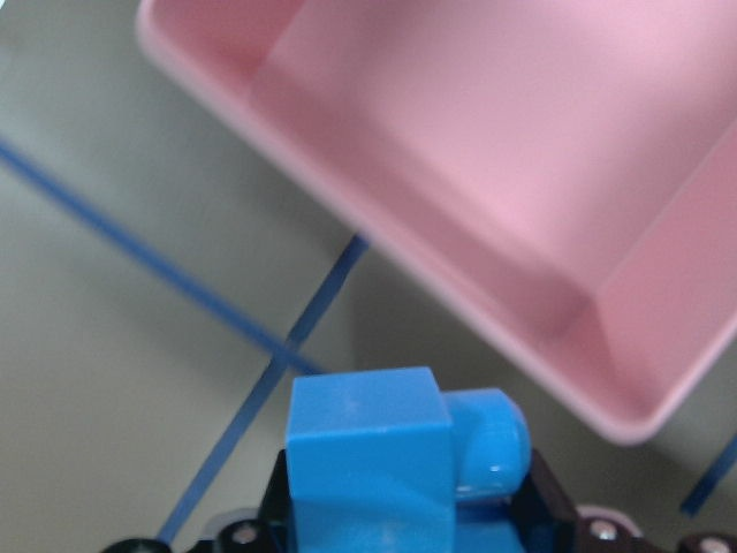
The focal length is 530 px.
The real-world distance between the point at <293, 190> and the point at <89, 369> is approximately 16.0 cm.
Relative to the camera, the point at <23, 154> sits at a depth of 30.2 cm.
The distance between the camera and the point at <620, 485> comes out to 31.0 cm.
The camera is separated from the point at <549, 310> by 29.7 cm.
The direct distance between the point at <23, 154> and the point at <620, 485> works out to 39.1 cm.
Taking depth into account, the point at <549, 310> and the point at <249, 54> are 21.2 cm apart.
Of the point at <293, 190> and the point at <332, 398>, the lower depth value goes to the point at <332, 398>.
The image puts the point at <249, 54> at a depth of 27.9 cm.
